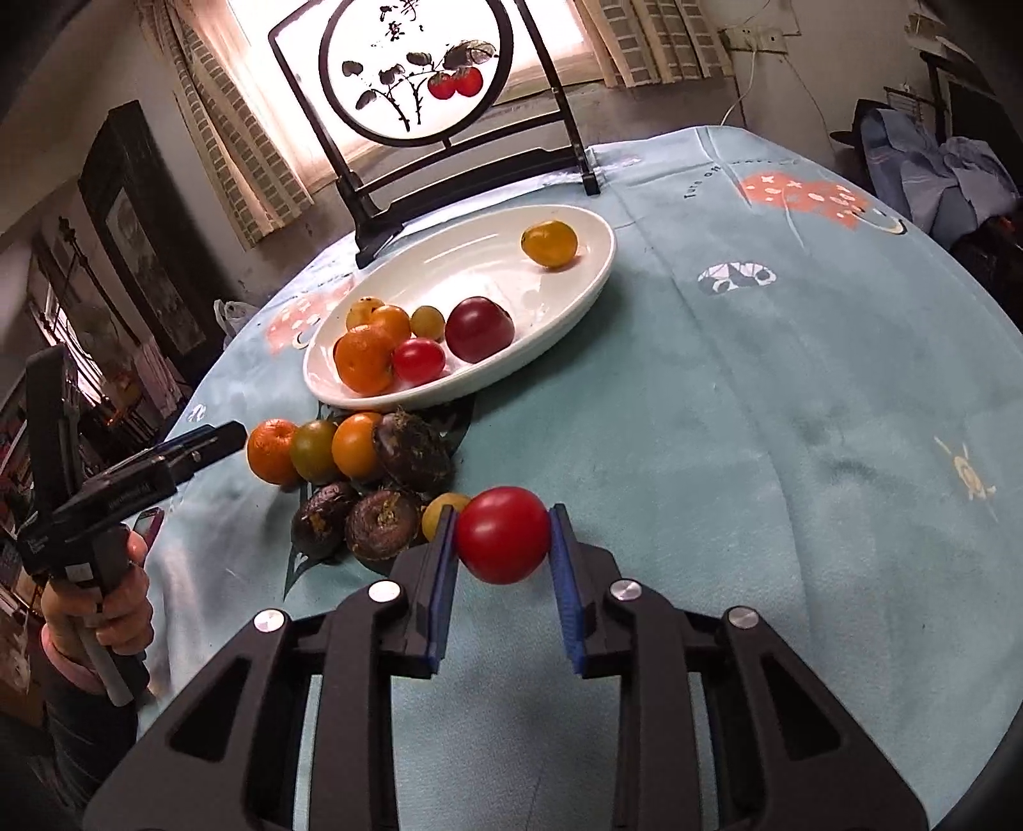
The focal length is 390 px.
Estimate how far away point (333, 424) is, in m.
0.22
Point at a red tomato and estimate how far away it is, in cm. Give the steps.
Location: (502, 532)
Endpoints: (502, 486), (502, 584)
Size in the image = 584 - 486 = 98 px
Actual size ≈ 2.9 cm
Distance = focal length * actual size / size in the image = 390 * 2.9 / 98 = 11.5 cm
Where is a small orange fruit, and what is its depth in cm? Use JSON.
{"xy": [268, 448], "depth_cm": 21.9}
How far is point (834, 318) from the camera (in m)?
0.15
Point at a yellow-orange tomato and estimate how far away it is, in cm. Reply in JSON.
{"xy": [548, 243], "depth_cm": 26.7}
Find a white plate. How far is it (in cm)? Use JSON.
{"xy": [477, 255], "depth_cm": 35.6}
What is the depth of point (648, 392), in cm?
18.1
